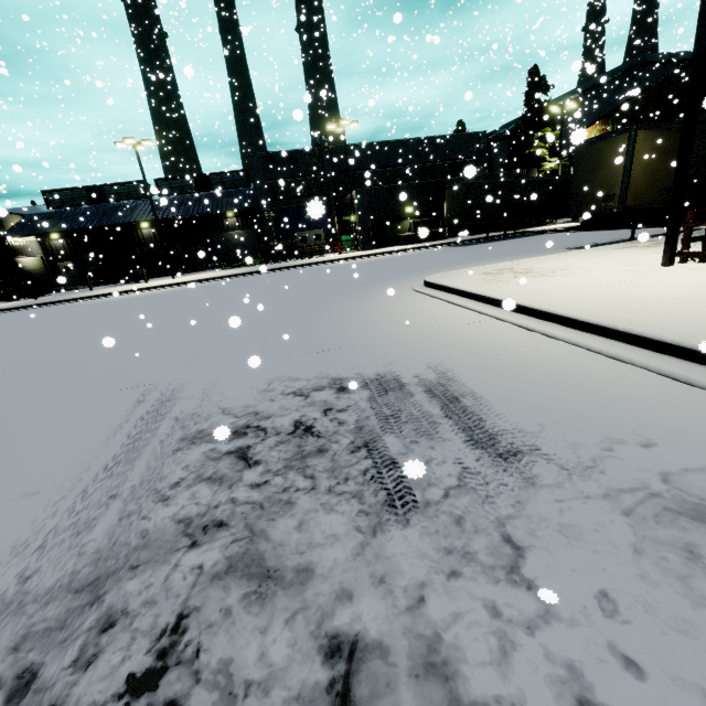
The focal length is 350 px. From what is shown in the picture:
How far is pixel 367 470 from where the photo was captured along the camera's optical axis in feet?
10.2

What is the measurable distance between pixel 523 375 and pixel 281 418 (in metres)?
3.07

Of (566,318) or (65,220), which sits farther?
(65,220)

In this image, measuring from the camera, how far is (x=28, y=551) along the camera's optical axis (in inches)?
108

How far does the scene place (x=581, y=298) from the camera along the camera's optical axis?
665 cm

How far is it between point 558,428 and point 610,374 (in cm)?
149

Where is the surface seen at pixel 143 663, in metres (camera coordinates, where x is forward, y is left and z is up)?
(1.87, 1.11, -1.64)

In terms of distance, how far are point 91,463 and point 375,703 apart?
3.71 metres

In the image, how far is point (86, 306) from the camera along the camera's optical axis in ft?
65.9

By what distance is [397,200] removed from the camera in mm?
30406

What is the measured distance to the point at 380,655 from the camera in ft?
5.74

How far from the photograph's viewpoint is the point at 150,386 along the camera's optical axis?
595cm

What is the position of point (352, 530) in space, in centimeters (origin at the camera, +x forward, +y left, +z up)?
(252, 0, -126)

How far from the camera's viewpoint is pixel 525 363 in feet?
15.8

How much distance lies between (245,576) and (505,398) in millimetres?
3108

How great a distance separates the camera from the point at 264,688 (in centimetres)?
168

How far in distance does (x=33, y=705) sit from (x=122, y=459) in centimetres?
234

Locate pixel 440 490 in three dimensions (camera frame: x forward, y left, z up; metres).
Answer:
(2.77, -0.69, -1.08)

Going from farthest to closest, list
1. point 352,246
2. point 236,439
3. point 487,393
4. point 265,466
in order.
point 352,246 > point 487,393 > point 236,439 > point 265,466

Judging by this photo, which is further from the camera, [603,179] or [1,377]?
[603,179]

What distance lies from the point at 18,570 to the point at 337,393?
10.7 ft

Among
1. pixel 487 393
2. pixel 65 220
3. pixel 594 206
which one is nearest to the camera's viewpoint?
pixel 487 393

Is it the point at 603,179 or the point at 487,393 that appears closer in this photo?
the point at 487,393
